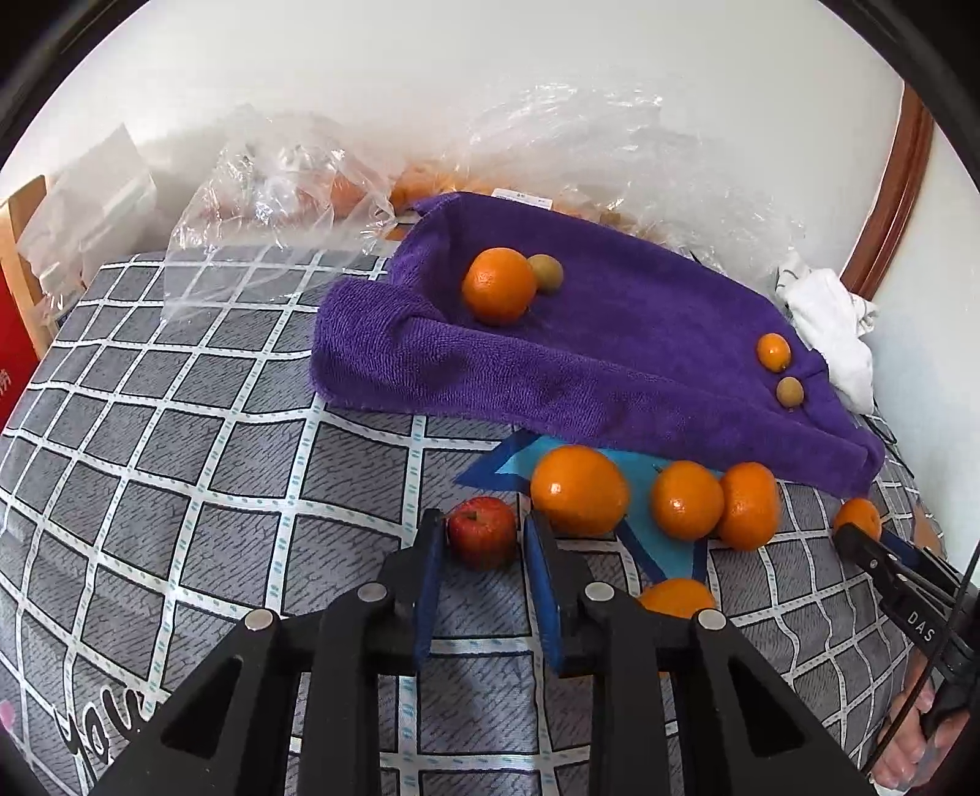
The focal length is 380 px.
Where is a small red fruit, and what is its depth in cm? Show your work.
Location: (481, 526)
Opposite edges: (481, 496), (481, 569)
Size in the image = 569 - 496 = 73 px
Real size: about 2.4 cm
Distance from the camera = focal length * real size / size in the image = 380 * 2.4 / 73 = 12.5 cm
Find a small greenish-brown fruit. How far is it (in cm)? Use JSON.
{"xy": [549, 272], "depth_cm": 22.3}
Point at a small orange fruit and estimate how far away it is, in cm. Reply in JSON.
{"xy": [580, 490], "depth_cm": 12.4}
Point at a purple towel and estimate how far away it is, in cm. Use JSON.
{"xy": [641, 355], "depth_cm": 21.4}
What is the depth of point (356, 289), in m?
0.132
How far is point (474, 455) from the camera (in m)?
0.149
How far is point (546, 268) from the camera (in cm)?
22.2
